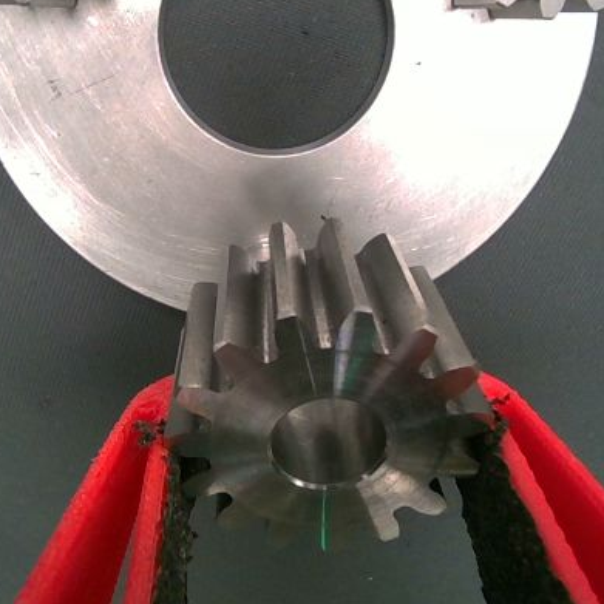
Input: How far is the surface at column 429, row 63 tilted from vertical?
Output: 87°.
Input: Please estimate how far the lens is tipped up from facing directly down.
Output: 26°.
